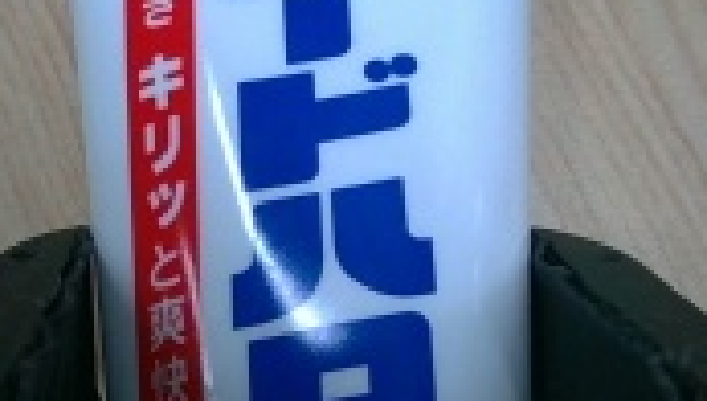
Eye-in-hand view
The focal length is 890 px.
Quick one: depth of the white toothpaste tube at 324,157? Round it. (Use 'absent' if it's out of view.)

4 inches

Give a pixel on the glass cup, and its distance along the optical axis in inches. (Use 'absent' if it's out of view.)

absent

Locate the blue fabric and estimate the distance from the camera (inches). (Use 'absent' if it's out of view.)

absent

